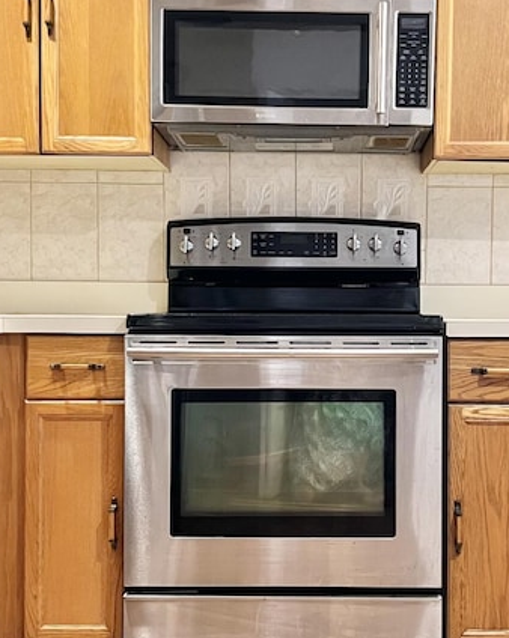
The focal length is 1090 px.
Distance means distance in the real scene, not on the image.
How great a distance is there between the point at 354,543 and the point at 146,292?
39.4 inches

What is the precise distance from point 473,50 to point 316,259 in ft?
2.24

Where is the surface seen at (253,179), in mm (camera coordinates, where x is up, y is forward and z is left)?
(395, 3124, 1)

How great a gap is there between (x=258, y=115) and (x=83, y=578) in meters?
1.23

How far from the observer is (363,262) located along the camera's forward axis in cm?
299

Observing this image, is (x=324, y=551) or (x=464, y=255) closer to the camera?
(x=324, y=551)

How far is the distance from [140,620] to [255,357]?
0.68m

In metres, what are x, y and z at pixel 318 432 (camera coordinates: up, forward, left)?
(-0.27, 2.60, -0.15)

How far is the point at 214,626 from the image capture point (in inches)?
101

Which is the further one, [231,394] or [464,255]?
[464,255]

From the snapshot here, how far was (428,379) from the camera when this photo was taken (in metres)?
2.56

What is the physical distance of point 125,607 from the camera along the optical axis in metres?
2.59

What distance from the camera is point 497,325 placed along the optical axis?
258 cm

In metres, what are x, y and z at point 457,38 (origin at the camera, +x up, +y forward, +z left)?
(0.72, 2.79, -0.52)

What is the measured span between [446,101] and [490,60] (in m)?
0.15

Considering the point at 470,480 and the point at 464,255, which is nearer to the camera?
the point at 470,480

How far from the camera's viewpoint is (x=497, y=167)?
9.73 ft

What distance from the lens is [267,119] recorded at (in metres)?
2.79

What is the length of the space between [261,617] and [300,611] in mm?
94

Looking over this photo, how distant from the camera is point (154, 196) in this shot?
10.3ft

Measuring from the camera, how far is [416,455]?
8.39 ft
